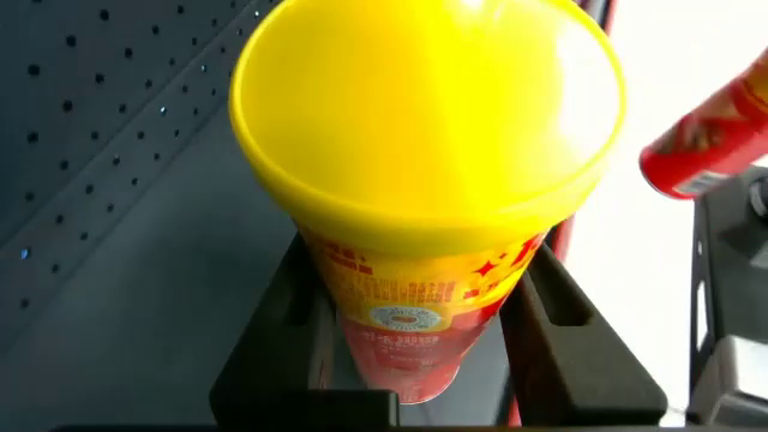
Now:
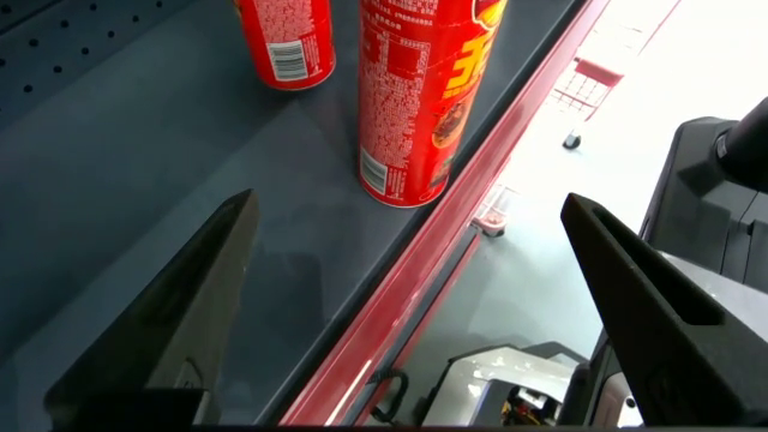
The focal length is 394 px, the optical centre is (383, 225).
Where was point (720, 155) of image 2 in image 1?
[759, 213]
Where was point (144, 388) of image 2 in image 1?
on the gripper
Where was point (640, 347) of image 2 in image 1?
on the gripper
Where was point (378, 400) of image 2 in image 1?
out of view
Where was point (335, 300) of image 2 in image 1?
out of view
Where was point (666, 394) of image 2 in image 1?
on the gripper
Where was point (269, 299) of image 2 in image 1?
out of view
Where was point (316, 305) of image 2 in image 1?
out of view
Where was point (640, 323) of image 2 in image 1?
on the gripper
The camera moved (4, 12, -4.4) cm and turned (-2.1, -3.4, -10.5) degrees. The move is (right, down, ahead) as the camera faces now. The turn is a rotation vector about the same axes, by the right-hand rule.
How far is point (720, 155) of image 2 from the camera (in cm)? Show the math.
Match in image 1: (759, 213)
Lens distortion: small
Corrected for the turn = (759, 213) rotated by (2.1, 3.4, 10.5) degrees = (803, 273)
Parallax in y = 273 - 155 = 118 px
Pixels from centre = 273 - 225 = 48 px
Depth = (focal length * move down - pixels from centre * move ahead) / parallax = (394 * 12 - 48 * (-4.4)) / 118 = (4728 - (-211.2)) / 118 = 4939.2 / 118 = 41.9 cm
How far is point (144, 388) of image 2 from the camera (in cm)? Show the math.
Match in image 1: it moves with the camera, so can't triangulate
Depth ~ 6.4 cm
